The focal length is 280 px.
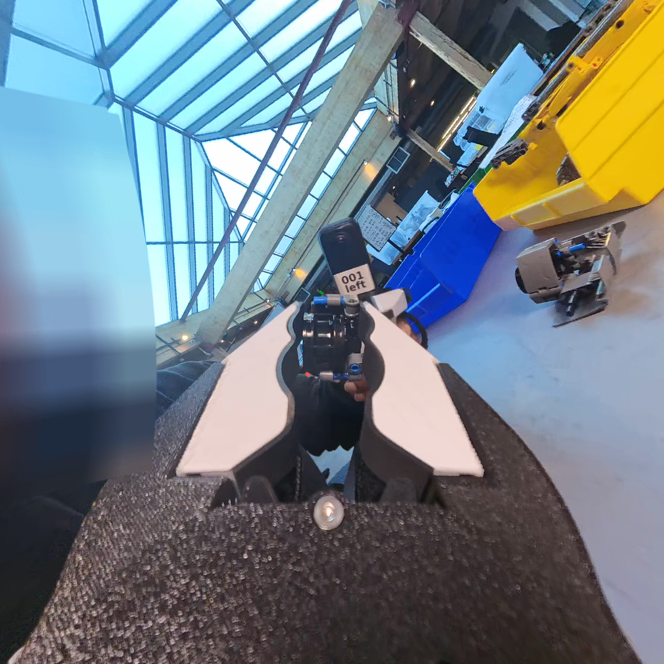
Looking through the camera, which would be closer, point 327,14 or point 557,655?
point 557,655

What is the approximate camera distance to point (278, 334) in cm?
10.7

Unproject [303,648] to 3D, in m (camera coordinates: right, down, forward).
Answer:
(-0.004, 0.043, 0.038)

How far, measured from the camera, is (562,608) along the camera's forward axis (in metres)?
0.04

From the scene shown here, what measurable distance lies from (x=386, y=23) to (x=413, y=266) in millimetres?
5620

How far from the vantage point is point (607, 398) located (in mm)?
149

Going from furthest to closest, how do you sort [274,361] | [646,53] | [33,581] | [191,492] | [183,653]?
[646,53], [33,581], [274,361], [191,492], [183,653]

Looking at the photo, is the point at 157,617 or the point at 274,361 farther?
the point at 274,361

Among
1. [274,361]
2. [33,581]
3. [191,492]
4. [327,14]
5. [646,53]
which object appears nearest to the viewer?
[191,492]

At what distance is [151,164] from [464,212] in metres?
6.00

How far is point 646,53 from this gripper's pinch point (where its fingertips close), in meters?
0.29

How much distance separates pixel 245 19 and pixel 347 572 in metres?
6.14

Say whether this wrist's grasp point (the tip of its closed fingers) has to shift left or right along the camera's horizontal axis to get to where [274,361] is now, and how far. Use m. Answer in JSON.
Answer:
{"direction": "left", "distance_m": 0.019}

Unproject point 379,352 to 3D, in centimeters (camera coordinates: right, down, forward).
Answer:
(1.7, 0.7, 9.9)

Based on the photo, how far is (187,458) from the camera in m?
0.07

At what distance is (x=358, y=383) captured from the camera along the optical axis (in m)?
0.29

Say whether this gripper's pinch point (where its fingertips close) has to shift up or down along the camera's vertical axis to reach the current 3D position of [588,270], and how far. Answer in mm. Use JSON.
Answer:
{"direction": "up", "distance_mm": 34}

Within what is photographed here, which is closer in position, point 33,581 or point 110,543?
point 110,543

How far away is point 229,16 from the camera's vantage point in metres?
3.86

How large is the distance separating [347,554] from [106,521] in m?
0.05

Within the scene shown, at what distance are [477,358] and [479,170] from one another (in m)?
0.61

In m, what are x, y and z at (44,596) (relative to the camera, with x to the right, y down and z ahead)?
(-0.178, 0.163, 0.172)

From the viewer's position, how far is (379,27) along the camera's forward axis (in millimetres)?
4158

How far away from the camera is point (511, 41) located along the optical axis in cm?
488.7

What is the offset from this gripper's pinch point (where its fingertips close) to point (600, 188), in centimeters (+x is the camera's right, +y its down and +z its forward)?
(21.6, -10.1, 7.2)

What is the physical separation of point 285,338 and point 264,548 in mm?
68

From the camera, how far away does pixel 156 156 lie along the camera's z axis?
473.0 cm
